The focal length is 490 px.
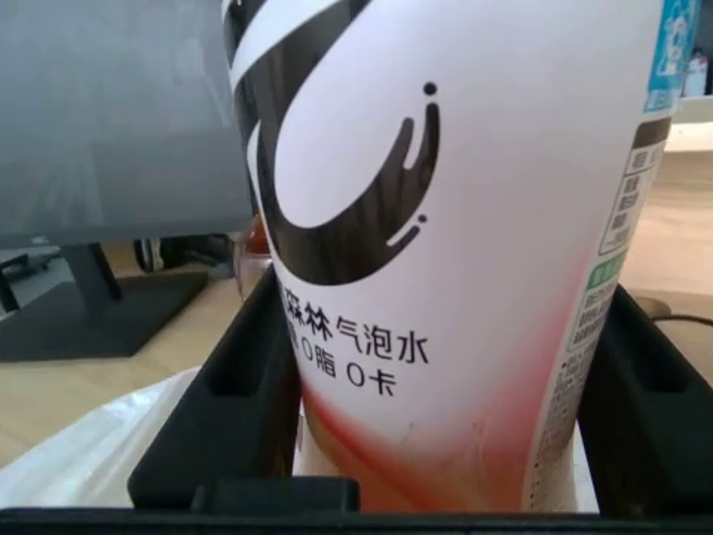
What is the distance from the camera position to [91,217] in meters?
0.531

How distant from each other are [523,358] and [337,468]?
42 mm

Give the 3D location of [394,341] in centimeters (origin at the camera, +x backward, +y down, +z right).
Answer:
(-6.7, 1.0, 0.5)

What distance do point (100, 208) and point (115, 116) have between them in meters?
0.096

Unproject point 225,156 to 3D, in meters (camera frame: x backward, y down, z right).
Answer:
(-0.480, -0.107, -0.125)

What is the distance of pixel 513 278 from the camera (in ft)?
0.197

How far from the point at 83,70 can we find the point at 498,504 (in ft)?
1.836

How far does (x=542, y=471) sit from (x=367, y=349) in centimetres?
4.2

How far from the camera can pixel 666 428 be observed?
0.222ft

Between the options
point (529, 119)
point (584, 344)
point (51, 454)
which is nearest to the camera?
point (529, 119)

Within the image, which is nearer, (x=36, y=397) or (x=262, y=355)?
(x=262, y=355)

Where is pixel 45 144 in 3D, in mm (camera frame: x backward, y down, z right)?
(-527, -127, -321)

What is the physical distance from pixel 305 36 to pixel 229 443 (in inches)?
2.19

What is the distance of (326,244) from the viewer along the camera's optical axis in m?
0.064

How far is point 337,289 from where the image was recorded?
0.067m

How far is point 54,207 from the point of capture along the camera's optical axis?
0.541 metres

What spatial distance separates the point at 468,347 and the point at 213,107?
0.464m

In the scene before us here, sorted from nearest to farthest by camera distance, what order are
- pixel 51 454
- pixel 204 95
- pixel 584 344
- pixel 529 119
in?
pixel 529 119 → pixel 584 344 → pixel 51 454 → pixel 204 95

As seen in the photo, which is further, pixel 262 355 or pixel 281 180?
pixel 262 355

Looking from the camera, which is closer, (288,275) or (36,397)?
(288,275)

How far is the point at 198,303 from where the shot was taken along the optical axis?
0.606 metres

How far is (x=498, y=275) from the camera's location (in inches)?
2.35

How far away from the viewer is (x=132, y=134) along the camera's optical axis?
1.634ft
